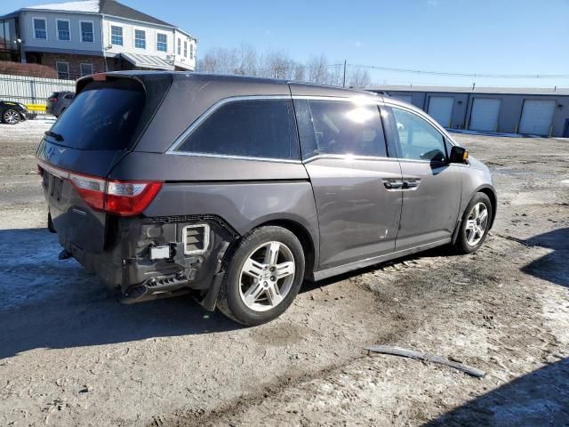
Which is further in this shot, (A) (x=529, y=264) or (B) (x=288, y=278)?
(A) (x=529, y=264)

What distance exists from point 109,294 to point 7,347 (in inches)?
36.8

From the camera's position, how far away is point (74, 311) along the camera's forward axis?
361 centimetres

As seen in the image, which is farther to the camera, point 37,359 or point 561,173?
point 561,173

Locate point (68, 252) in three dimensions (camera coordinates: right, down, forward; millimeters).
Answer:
(-1767, 316, 3602)

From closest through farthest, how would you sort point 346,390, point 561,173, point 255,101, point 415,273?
point 346,390, point 255,101, point 415,273, point 561,173

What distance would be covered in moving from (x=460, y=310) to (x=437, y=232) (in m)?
1.17

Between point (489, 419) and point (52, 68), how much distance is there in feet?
149

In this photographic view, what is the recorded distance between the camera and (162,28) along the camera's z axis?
136 feet

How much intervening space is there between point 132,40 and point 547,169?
1445 inches

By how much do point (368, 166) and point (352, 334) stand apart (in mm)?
1518

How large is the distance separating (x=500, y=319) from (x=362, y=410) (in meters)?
1.92

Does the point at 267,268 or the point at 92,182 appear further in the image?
the point at 267,268

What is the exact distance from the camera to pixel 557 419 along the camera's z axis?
8.58ft

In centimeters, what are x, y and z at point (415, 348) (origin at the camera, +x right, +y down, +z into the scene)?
(99, 102, 335)

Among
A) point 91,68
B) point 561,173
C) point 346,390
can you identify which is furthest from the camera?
point 91,68

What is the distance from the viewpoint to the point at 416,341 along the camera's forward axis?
3451 mm

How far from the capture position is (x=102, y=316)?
3578mm

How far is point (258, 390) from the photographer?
2.78m

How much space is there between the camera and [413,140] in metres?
4.72

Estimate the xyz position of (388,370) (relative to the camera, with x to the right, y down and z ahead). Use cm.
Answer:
(71, 108, 304)

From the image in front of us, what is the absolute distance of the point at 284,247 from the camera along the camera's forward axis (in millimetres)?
3553

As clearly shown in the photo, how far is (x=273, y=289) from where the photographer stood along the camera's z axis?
3570 mm
